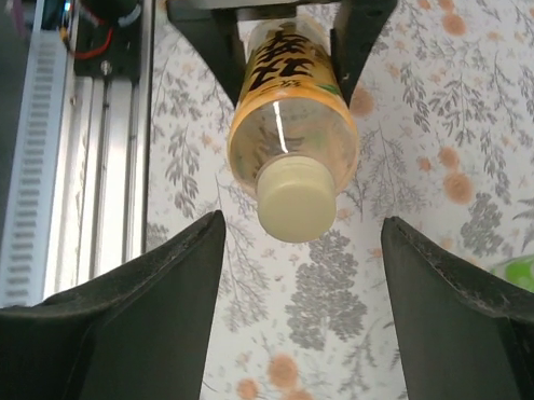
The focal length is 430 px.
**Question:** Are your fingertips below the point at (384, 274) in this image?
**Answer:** no

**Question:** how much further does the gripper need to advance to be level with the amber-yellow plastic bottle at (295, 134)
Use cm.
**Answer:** 3.8 centimetres

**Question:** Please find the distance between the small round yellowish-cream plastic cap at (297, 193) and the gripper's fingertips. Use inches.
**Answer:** 0.4 inches

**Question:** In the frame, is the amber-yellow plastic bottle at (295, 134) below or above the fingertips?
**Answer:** above

